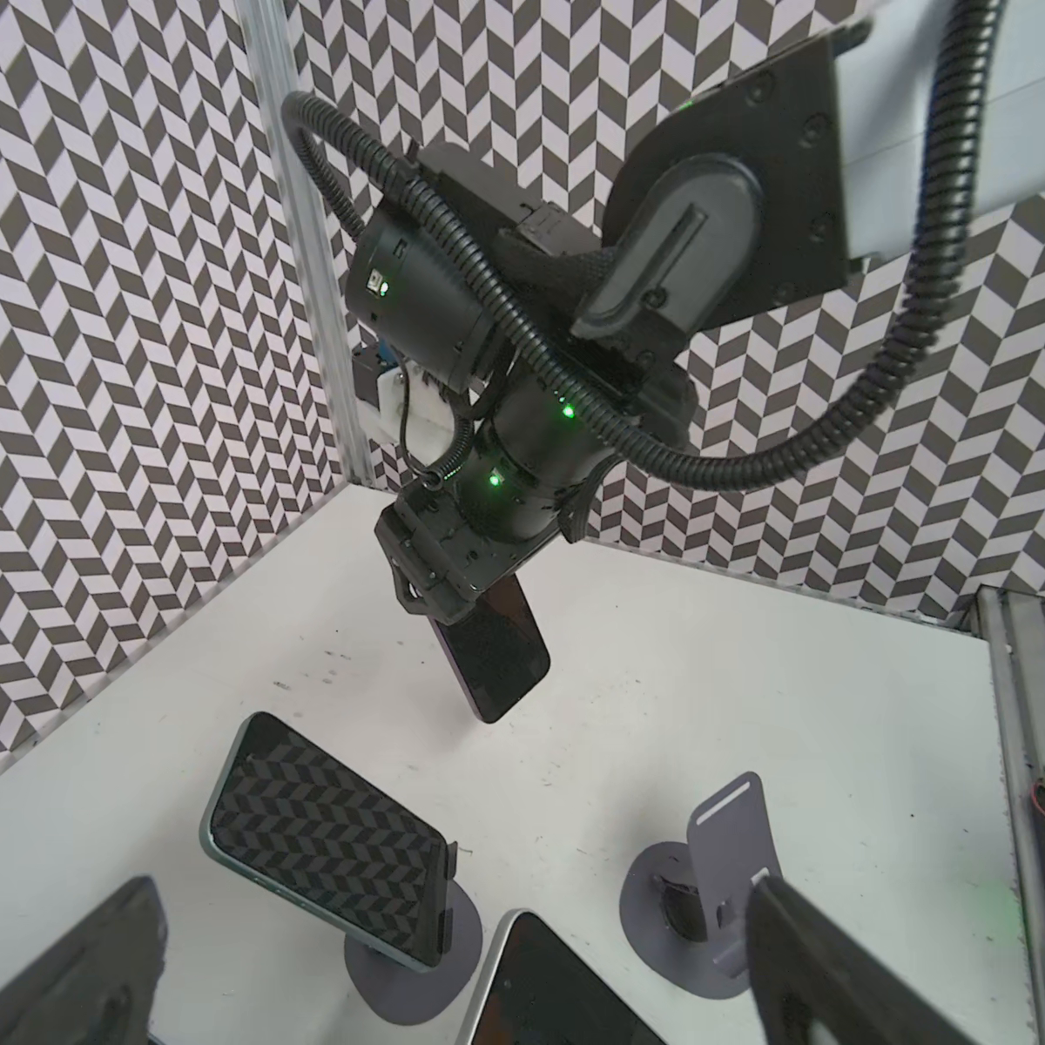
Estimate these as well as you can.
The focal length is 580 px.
### Would a person carrying the round-based stand at (672, 955) over to the phone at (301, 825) have to move it toward the right or the left side of the photo?
Left.

### Is the phone small enough across to fit between gripper fingers set to 20 cm? Write 1 for yes and 0 for no.
1

